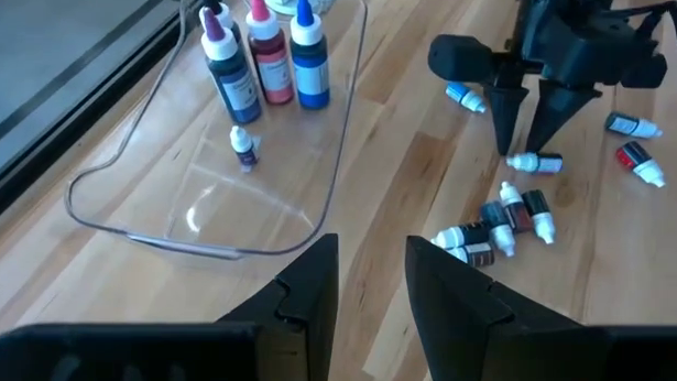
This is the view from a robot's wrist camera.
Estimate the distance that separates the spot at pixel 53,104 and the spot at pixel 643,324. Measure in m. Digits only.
1.985
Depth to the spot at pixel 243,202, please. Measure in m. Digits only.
0.343
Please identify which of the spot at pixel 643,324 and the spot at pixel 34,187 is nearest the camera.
spot at pixel 643,324
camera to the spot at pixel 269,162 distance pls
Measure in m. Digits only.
0.364
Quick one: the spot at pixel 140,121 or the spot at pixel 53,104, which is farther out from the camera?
spot at pixel 53,104
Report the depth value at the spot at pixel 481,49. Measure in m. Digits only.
0.294
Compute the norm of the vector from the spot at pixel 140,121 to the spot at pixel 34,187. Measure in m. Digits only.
0.118
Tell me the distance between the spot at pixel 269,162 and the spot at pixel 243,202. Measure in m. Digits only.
0.049
